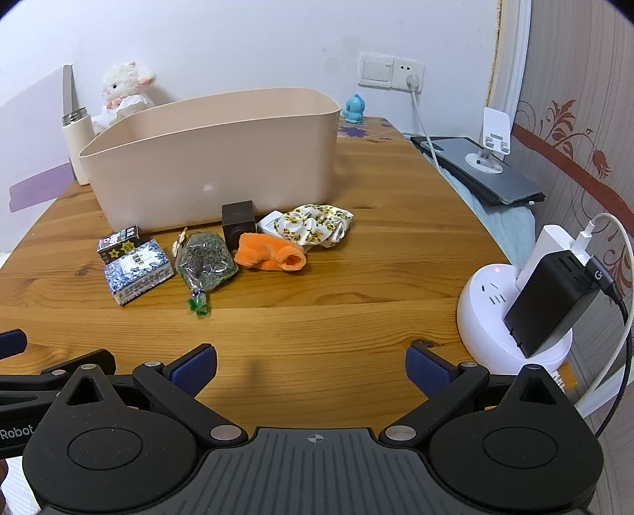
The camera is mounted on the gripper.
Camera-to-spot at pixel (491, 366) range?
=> roughly 17.6 centimetres
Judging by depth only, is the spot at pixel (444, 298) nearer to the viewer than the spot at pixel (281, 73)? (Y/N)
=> Y
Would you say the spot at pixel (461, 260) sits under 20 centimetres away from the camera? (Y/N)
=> N
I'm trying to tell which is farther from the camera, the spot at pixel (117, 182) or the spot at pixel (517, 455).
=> the spot at pixel (117, 182)
